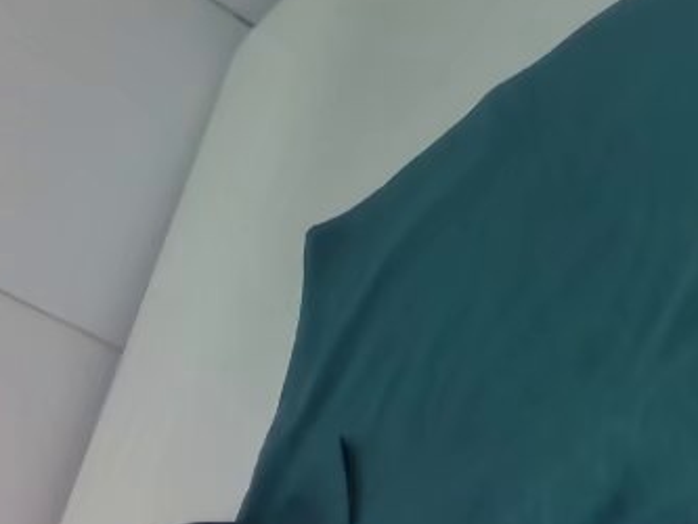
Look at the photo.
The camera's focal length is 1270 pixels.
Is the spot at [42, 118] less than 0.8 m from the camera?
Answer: no
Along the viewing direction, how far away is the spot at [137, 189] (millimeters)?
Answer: 1153 mm
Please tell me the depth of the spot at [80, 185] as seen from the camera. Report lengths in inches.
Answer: 44.2 in
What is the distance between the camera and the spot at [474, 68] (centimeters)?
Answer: 74.8 cm
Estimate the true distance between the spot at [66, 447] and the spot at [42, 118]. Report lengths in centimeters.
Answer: 28.9 cm
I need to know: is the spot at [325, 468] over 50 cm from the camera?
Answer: yes
